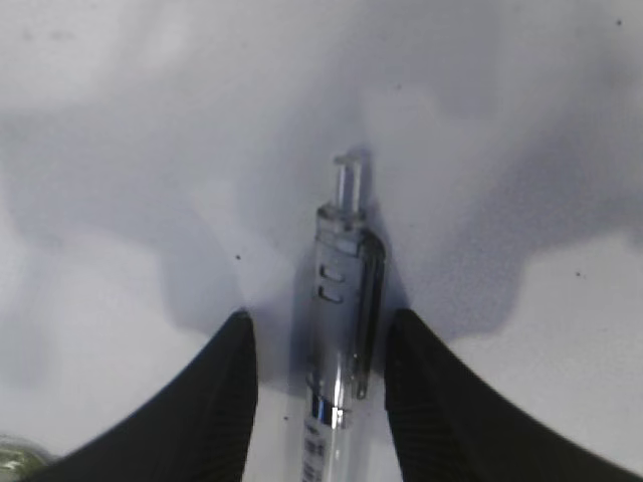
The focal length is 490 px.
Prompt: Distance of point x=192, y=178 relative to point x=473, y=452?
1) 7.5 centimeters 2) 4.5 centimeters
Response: 1

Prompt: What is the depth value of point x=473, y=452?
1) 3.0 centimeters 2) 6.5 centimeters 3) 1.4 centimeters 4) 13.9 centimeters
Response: 2

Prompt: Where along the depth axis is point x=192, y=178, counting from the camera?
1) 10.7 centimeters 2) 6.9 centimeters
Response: 1

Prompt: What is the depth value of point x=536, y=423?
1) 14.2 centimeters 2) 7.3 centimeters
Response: 2

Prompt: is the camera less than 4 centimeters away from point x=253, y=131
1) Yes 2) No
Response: 2

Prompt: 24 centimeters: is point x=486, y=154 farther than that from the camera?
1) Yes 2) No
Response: 2

